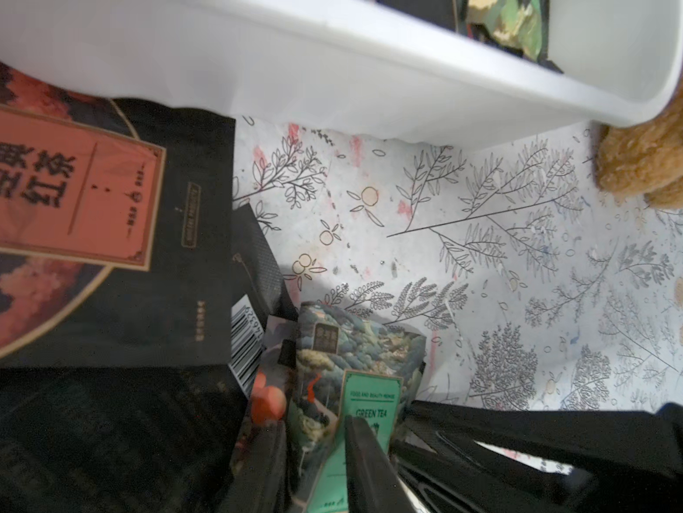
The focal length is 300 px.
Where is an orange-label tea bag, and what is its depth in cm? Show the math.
Location: (4, 179)
Endpoints: (10, 251), (28, 113)
Apparent size = √((28 - 10)² + (251 - 113)²) = 139 px
Actual size ≈ 3.3 cm
Distance from the camera = focal length · actual size / apparent size = 300 · 3.3 / 139 = 7.1 cm
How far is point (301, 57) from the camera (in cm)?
6.3
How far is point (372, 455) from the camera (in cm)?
7.5
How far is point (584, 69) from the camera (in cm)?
13.0
